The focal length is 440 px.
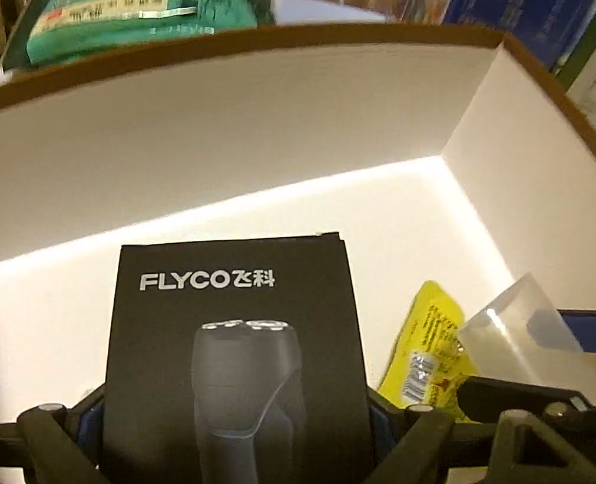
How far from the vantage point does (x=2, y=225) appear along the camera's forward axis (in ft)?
0.62

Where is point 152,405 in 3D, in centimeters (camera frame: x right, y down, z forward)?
(-4.0, 4.6, 11.3)

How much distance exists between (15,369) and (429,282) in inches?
9.08

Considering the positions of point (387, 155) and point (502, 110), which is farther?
point (387, 155)

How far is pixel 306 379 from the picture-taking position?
0.12 metres

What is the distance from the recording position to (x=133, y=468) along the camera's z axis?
0.10 m

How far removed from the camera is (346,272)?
0.469 ft

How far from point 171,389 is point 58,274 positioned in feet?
0.47

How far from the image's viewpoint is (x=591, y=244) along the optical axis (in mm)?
209

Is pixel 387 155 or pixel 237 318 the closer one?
pixel 237 318

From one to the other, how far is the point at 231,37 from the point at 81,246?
0.14 meters

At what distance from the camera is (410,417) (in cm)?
10.4

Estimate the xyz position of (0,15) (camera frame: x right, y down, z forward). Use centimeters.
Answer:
(-86.4, -72.6, 97.9)

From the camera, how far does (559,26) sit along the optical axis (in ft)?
0.78

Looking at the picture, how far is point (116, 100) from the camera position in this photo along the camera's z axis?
0.545 ft

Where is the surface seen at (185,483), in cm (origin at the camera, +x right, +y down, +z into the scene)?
(-2.9, 6.5, 10.3)

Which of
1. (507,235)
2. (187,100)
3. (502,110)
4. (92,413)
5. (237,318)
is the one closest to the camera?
(92,413)

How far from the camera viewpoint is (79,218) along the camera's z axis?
216 millimetres

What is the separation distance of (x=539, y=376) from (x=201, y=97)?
0.599 feet

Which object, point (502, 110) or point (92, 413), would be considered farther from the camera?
point (502, 110)

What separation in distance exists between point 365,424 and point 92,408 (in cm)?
7.7

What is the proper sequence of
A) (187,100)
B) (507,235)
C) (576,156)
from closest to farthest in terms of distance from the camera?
(187,100)
(576,156)
(507,235)

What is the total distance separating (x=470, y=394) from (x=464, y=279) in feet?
0.40
